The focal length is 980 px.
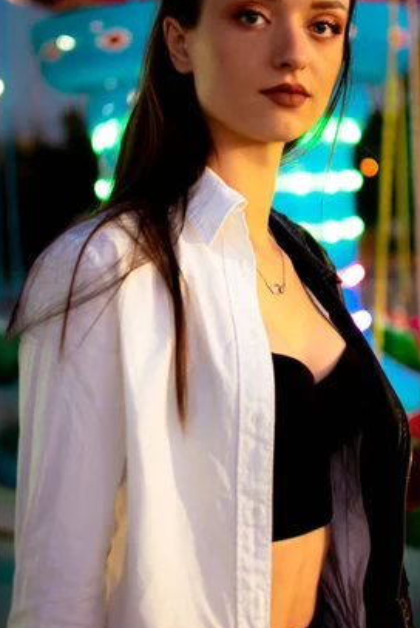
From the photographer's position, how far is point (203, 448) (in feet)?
3.08

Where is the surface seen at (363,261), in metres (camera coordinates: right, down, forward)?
(2.87, -0.98, 18.29)

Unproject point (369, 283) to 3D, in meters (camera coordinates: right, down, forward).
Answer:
(2.59, -0.50, 15.91)

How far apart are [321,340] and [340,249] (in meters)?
2.82

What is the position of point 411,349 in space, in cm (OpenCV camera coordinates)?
(120, 21, 586)

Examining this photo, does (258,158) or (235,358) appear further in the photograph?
(258,158)

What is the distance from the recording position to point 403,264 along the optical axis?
6.10 metres

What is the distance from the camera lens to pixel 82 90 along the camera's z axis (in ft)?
13.2

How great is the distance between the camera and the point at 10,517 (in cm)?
412

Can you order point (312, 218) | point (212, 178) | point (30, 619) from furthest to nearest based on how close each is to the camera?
1. point (312, 218)
2. point (212, 178)
3. point (30, 619)

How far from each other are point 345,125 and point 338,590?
2.97 meters

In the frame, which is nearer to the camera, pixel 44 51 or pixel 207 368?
pixel 207 368

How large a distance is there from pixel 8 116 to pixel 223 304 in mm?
5890

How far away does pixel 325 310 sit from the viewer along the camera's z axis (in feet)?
4.09

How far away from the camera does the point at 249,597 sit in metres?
0.95

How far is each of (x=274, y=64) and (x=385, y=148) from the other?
3.01m

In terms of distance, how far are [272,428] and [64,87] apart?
3345 mm

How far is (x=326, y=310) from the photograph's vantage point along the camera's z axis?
1249 millimetres

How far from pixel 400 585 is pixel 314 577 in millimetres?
113

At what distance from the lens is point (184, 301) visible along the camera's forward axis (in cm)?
96

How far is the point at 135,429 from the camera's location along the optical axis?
90 centimetres

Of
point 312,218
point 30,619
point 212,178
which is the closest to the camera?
point 30,619

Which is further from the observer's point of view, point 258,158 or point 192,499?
point 258,158
